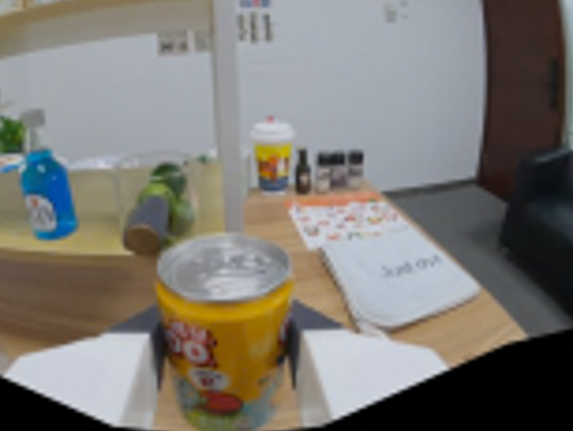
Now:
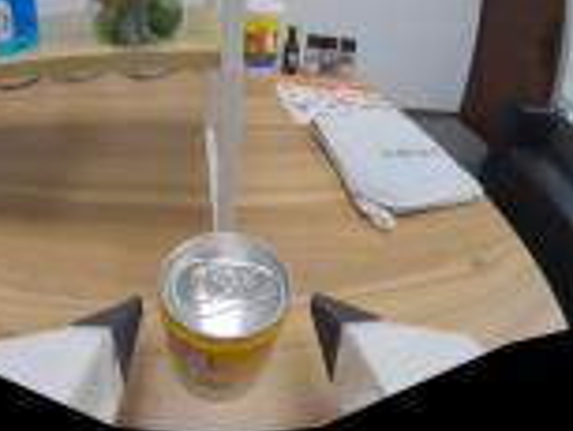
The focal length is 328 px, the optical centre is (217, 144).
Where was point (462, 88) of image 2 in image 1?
[477, 152]
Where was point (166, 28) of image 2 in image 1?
[182, 229]
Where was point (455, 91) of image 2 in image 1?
[470, 158]
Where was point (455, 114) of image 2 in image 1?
[473, 180]
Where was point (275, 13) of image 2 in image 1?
[284, 140]
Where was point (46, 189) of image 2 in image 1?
[86, 322]
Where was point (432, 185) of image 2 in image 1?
[429, 297]
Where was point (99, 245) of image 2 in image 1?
hidden
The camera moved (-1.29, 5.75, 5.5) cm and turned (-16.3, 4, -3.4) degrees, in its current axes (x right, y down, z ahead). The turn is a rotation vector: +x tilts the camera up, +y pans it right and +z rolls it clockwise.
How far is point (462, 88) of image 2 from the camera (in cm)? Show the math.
Same point in image 1: (477, 152)
Lens distortion: too large to triangulate
Depth by eye ≈ 224.7 cm
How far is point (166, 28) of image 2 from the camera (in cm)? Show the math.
Same point in image 1: (182, 229)
Lens distortion: too large to triangulate
Depth by eye ≈ 16.7 cm
